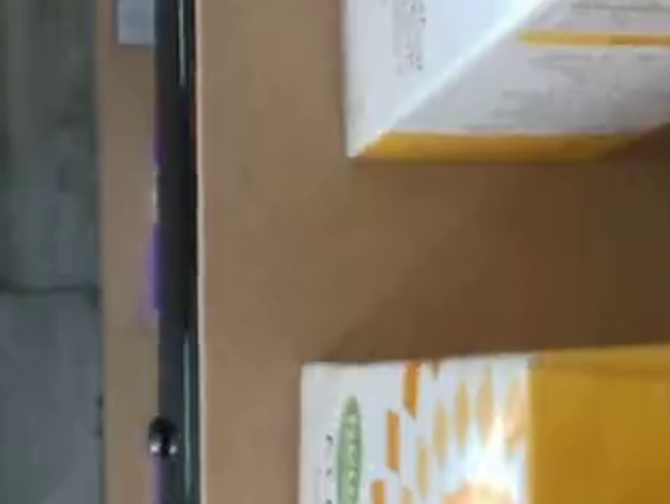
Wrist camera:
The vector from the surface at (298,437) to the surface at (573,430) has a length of 13.5 centimeters.
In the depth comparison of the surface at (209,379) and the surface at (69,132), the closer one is the surface at (209,379).
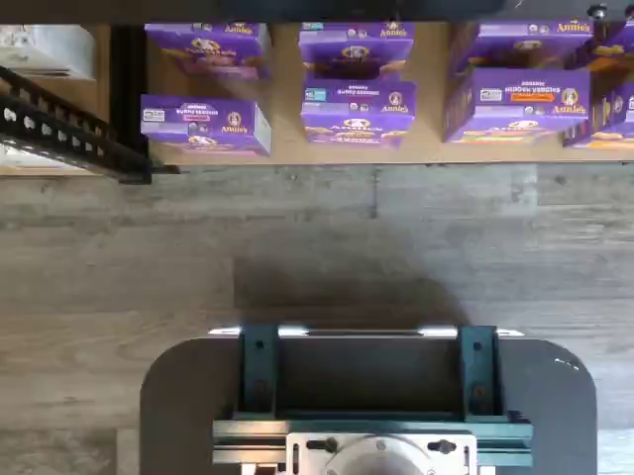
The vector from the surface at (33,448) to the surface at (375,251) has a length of 67.7 centimeters.
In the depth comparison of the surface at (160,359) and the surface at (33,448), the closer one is the surface at (160,359).
